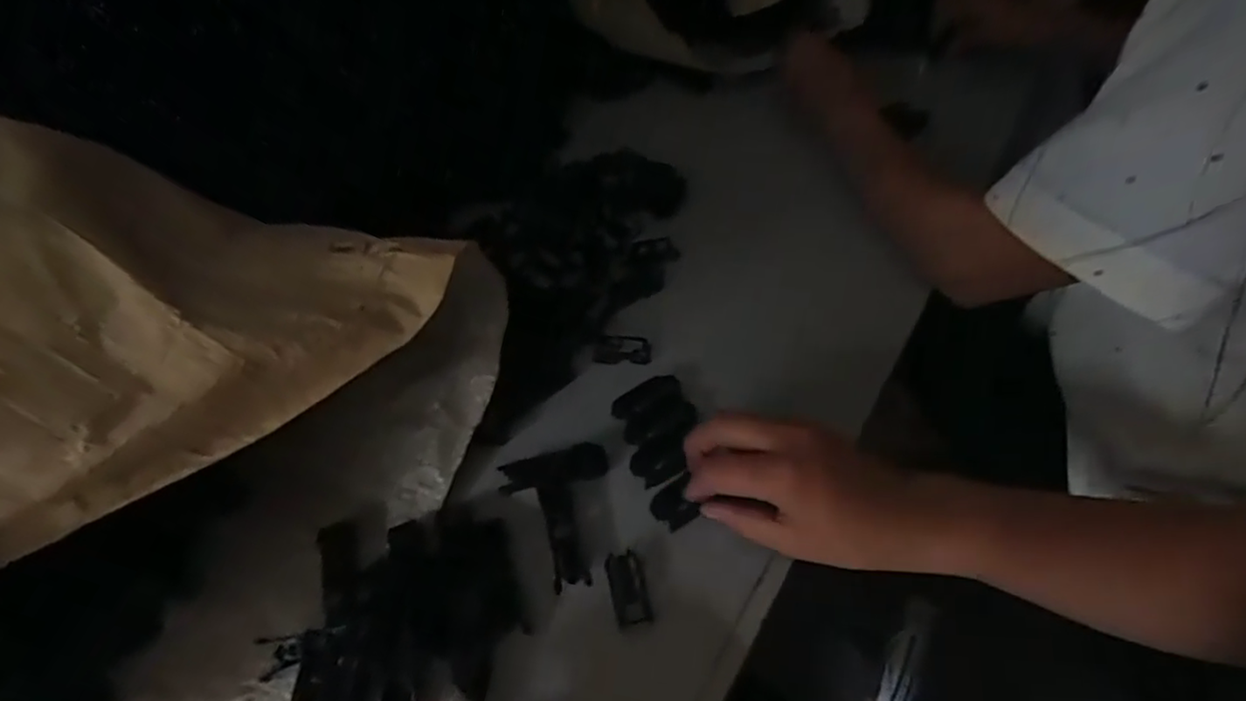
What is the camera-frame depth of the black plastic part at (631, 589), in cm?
34.7
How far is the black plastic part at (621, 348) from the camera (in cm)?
46.9
